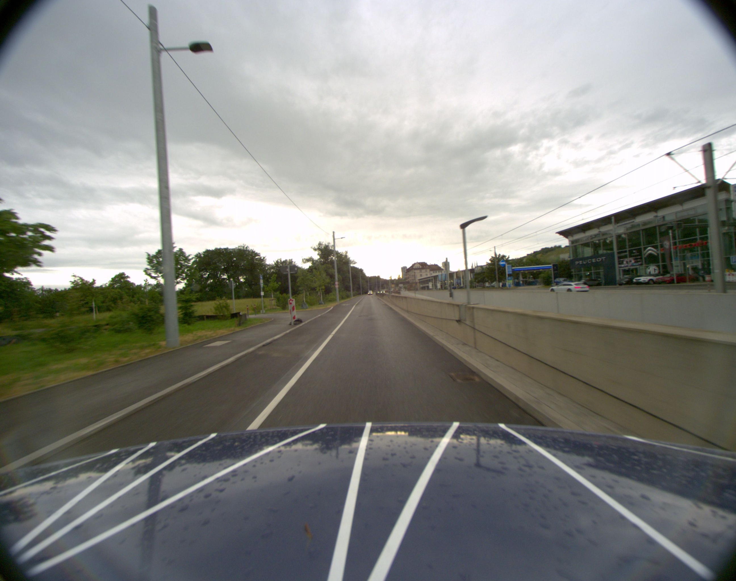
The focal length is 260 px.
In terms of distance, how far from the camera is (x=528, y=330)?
3710 mm

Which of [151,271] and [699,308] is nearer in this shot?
[699,308]

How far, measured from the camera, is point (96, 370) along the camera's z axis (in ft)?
20.1

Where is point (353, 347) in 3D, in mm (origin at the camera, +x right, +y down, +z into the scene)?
(-458, 1615, 7639)

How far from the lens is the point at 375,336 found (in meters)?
9.60

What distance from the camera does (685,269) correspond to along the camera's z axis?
32.2 meters

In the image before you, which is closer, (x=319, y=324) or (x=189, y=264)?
(x=319, y=324)

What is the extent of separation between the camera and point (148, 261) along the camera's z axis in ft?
48.3

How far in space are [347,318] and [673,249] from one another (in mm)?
49691

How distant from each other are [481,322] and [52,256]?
48.1 ft

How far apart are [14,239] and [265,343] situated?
9688 millimetres

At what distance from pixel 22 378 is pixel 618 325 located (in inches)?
818

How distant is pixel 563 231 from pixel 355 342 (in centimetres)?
6286

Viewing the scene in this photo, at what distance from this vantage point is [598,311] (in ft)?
43.6

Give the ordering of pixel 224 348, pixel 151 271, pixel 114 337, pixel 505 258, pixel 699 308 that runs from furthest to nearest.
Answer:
pixel 505 258 > pixel 151 271 > pixel 114 337 > pixel 699 308 > pixel 224 348

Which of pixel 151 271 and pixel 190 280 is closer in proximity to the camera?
pixel 151 271

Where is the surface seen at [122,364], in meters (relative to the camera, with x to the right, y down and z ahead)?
(-6.58, 1.89, 6.89)

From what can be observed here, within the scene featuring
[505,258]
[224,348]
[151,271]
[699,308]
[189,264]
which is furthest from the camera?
[505,258]

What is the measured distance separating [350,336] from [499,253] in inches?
3044

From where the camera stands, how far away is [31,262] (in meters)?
8.81

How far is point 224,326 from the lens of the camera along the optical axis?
45.6 ft

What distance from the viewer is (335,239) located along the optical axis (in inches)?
1574

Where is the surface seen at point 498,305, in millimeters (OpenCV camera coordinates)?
(11849, 1071, 23739)
